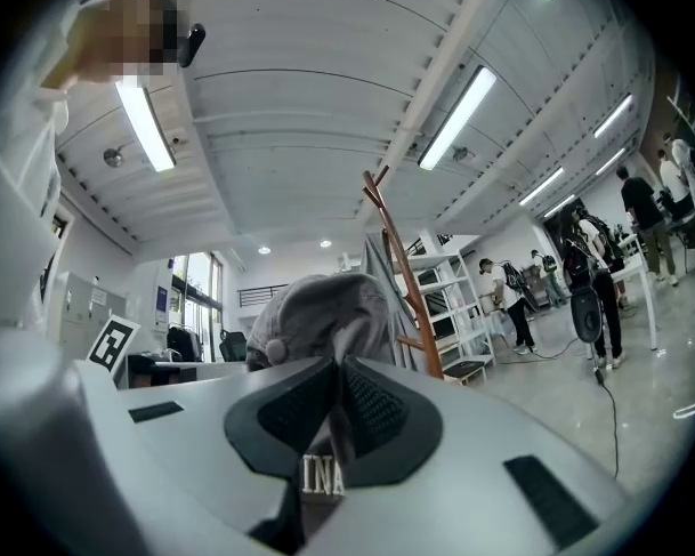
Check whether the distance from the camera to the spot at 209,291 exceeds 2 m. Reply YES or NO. YES
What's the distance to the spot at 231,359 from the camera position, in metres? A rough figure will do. 2.2 m
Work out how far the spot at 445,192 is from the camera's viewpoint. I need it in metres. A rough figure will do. 2.6 m
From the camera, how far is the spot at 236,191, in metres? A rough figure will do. 1.7 m
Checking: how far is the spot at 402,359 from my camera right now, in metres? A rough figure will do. 0.5 m
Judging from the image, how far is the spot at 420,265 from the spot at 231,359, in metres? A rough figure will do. 3.3 m
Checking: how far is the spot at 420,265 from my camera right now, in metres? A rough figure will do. 2.7 m
